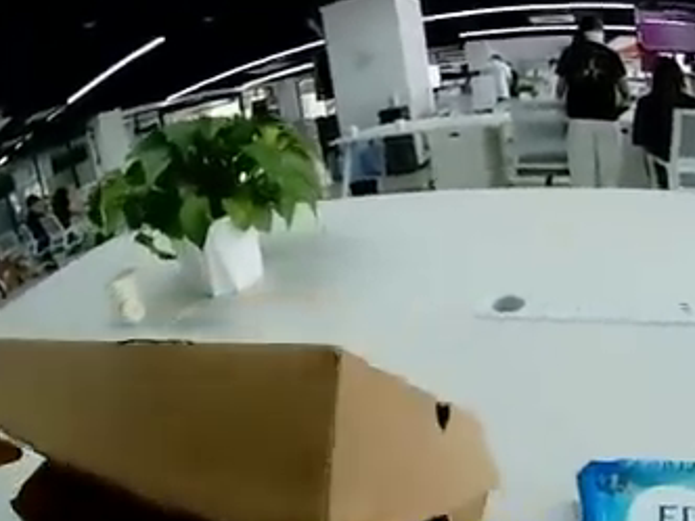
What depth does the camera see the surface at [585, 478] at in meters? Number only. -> 0.21
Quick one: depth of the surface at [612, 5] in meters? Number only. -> 4.76
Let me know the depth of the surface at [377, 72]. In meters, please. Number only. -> 5.31
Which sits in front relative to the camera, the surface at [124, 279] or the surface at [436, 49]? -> surface at [124, 279]
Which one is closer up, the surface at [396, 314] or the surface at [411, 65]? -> surface at [396, 314]
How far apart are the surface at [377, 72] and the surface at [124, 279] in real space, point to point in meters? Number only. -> 5.26
